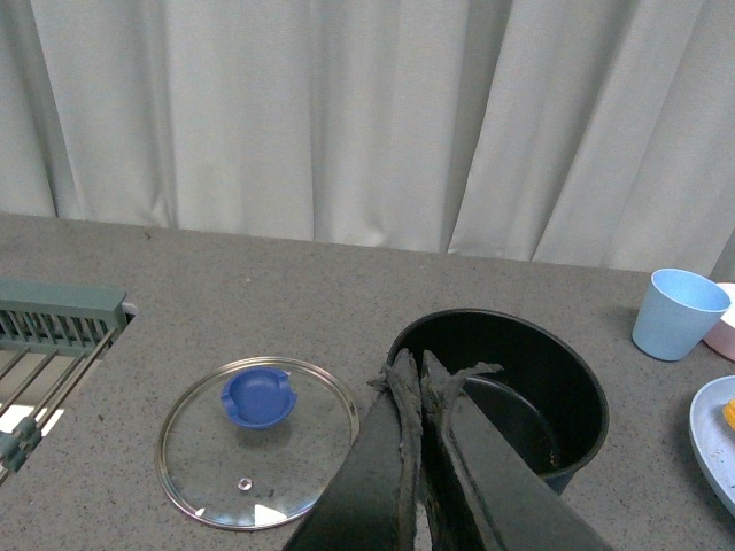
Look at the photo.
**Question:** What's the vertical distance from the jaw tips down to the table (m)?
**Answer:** ~0.273 m

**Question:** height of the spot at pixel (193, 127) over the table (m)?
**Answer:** ~0.157 m

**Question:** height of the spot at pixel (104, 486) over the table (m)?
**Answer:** ~0.000 m

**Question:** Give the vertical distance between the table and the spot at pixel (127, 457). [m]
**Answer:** ~0.000 m

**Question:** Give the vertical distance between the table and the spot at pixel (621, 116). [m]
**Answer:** ~0.220 m

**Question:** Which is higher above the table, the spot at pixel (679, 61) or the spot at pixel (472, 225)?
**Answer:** the spot at pixel (679, 61)

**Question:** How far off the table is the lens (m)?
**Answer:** ~0.345 m

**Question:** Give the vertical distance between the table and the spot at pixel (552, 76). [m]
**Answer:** ~0.253 m

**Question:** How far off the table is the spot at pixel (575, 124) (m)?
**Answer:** ~0.199 m

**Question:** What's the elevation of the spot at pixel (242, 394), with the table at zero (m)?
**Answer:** ~0.050 m

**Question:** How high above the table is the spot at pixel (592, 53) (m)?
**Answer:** ~0.280 m

